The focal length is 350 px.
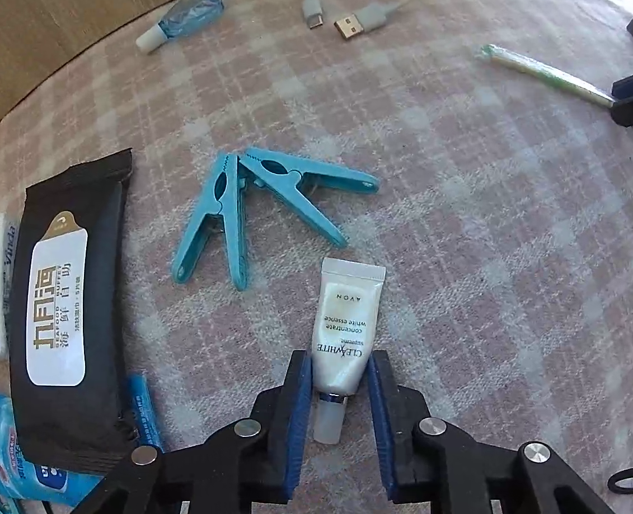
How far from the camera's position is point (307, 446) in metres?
0.13

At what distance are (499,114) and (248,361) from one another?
17.4 centimetres

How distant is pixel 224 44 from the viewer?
17.1 cm

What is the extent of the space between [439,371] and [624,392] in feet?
0.40

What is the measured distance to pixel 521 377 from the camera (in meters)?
0.13

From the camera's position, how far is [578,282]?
0.443ft

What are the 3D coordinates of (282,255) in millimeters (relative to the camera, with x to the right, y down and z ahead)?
(-14, 0, 145)

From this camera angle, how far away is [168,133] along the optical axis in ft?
0.53

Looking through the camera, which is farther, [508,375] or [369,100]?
[369,100]

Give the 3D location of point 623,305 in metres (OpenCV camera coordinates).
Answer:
(0.166, 0.025, 0.130)

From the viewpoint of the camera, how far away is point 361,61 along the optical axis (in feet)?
0.54

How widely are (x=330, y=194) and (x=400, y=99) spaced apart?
2.52 inches

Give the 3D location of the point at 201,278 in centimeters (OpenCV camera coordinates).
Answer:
(-5.0, 0.9, 14.5)

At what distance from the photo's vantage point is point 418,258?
14.2 cm

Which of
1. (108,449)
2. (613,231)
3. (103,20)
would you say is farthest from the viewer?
(103,20)

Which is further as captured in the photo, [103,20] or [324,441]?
[103,20]

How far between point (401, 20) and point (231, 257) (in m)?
0.17

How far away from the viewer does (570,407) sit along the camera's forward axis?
0.404ft

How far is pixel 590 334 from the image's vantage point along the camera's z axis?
129 millimetres

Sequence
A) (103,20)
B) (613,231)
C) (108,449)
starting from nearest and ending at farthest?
(108,449), (613,231), (103,20)

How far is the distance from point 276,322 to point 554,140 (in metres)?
0.17

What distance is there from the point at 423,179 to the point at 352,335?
0.264 feet
